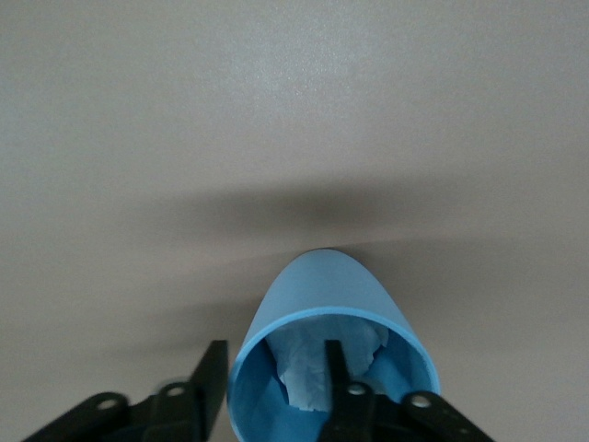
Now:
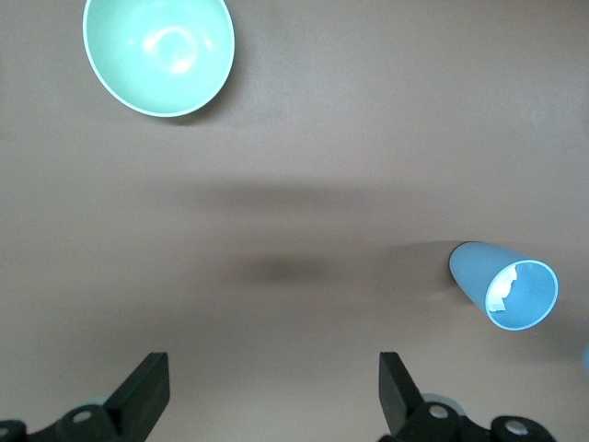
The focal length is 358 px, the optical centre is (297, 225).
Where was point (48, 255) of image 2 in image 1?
[112, 217]
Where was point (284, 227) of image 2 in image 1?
[573, 81]
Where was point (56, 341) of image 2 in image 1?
[149, 374]
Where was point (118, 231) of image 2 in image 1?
[232, 147]
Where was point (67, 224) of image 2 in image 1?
[137, 149]
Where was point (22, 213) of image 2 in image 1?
[56, 140]
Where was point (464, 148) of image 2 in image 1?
out of view
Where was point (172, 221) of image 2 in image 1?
[336, 107]
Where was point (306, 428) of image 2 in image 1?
out of view
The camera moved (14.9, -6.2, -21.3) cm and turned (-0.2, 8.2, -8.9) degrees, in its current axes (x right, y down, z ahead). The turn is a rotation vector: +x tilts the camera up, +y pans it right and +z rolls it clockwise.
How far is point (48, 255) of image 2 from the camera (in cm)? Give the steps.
In image 1: (112, 217)
Lens distortion: small
Without the rotation = (112, 217) rotated by (0.2, -8.2, 8.9) degrees = (46, 180)
Disparity in y = 180 - 255 = -75 px
Pixels from centre = 180 - 225 = -45 px
Depth = (focal length · move down - pixels from centre · move ahead) / disparity = (358 · (-6.2) - (-45) · (-21.3)) / (-75) = (-2219.6 - 958.5) / (-75) = -3178.1 / (-75) = 42.4 cm
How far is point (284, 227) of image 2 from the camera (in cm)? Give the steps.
In image 1: (573, 81)
Lens distortion: small
Without the rotation = (573, 81) rotated by (0.2, -8.2, 8.9) degrees = (516, 130)
Disparity in x = 516 - 284 = 232 px
Pixels from centre = 516 - 297 = 219 px
Depth = (focal length · move right - pixels from centre · move ahead) / disparity = (358 · 14.9 - 219 · (-21.3)) / 232 = (5334.2 - (-4664.7)) / 232 = 9998.9 / 232 = 43.1 cm
